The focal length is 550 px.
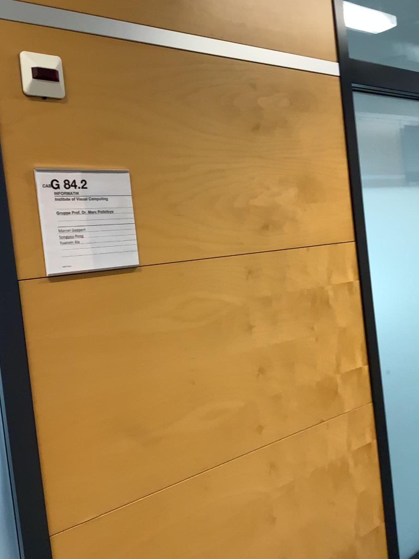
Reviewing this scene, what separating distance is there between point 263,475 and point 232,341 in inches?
14.3

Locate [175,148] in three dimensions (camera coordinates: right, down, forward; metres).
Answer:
(-0.08, -0.31, 1.29)

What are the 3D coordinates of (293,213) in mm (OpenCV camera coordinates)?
(237, -186, 1529)

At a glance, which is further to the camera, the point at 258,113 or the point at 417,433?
the point at 417,433

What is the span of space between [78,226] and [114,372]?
319 mm

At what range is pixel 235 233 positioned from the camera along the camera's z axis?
4.57 ft

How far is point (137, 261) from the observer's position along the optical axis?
3.96 ft

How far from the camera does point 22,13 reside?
1047 millimetres

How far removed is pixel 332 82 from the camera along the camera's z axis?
1.67m

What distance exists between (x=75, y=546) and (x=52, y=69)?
95 cm

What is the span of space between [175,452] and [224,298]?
15.1 inches

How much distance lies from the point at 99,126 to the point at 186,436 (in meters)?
0.73

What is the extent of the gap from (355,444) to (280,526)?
0.37 metres

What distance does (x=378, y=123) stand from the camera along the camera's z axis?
4571mm

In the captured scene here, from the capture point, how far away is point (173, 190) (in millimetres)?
1277

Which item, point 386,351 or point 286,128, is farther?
point 386,351

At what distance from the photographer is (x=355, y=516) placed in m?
1.66

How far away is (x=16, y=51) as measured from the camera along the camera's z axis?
1049mm

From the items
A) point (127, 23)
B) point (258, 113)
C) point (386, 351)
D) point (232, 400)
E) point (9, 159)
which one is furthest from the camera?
point (386, 351)

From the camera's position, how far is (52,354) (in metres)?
1.08

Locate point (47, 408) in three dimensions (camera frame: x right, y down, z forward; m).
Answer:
(-0.32, 0.25, 1.07)

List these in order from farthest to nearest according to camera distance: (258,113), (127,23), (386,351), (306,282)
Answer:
1. (386,351)
2. (306,282)
3. (258,113)
4. (127,23)

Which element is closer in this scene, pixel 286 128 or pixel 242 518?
pixel 242 518
